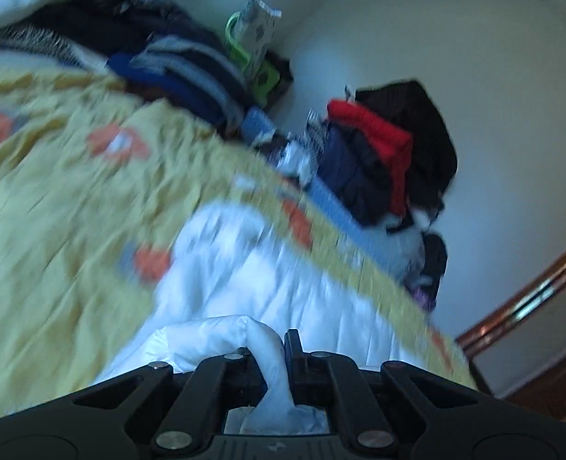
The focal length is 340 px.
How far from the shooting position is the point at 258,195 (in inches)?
24.00

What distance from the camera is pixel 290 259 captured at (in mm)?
442

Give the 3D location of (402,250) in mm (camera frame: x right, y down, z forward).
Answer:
(659, 105, 1822)

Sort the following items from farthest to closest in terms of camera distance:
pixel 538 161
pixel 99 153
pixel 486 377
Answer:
pixel 486 377
pixel 538 161
pixel 99 153

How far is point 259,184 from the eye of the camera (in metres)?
0.675

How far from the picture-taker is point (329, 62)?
8.010 feet

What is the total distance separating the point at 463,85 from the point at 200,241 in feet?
7.782

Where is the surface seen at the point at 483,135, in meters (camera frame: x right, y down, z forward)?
(1.345, -0.660, 1.977)

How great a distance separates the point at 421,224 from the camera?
6.120ft

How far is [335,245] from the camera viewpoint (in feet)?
2.511

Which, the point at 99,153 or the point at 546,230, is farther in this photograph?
the point at 546,230

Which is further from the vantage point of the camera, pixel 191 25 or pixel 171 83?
pixel 191 25

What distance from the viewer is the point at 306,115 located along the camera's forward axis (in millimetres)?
2528

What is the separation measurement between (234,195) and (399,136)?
129.9 centimetres

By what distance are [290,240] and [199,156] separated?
0.212m

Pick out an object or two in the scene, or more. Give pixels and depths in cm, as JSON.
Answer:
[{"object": "white padded jacket", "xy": [280, 282], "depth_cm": 40.0}, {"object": "yellow bedspread", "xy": [27, 236], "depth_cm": 22.6}]

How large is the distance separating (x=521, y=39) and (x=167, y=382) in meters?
2.838

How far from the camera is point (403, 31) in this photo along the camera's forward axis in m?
2.159
